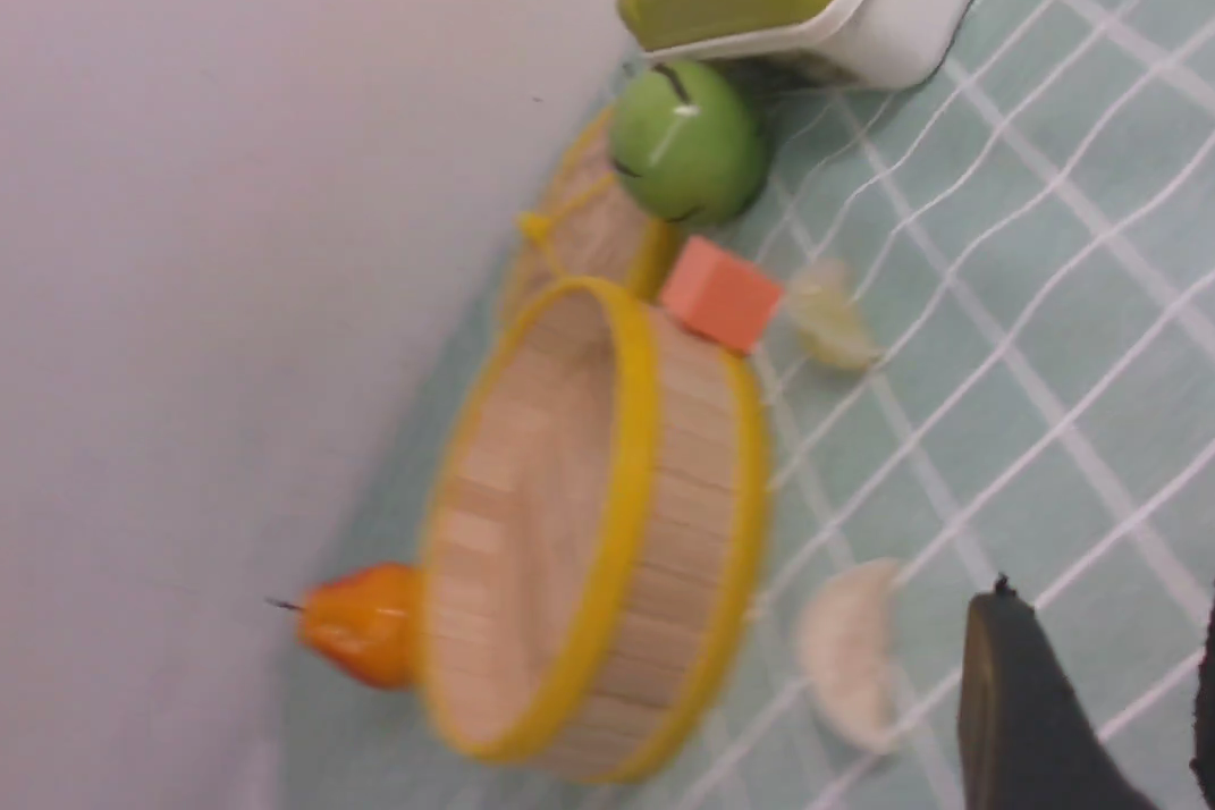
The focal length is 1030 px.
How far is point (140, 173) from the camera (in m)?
0.771
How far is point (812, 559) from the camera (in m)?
0.376
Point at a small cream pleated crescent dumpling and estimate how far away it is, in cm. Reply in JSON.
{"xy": [843, 630], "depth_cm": 32.6}
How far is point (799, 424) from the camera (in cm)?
40.9
